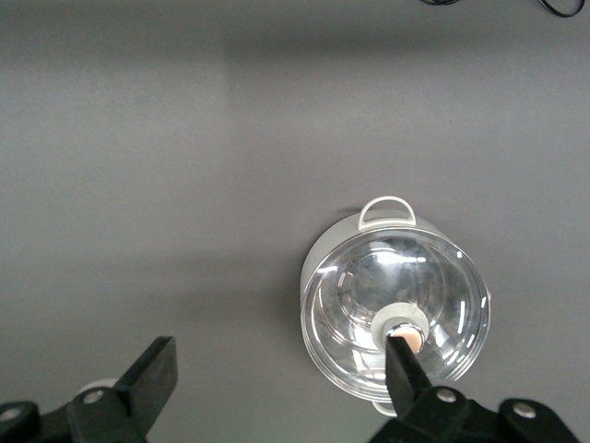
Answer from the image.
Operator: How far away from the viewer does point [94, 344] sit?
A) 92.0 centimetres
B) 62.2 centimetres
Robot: B) 62.2 centimetres
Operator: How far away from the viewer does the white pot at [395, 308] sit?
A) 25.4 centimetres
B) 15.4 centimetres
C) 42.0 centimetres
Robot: C) 42.0 centimetres
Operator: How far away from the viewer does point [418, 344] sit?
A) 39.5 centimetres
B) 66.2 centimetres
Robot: A) 39.5 centimetres
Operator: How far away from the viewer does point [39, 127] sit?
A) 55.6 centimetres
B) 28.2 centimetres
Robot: A) 55.6 centimetres
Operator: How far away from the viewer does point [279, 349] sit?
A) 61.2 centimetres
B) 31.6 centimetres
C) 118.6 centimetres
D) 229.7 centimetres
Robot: A) 61.2 centimetres
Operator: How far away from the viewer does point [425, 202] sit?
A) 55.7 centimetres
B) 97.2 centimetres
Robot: A) 55.7 centimetres
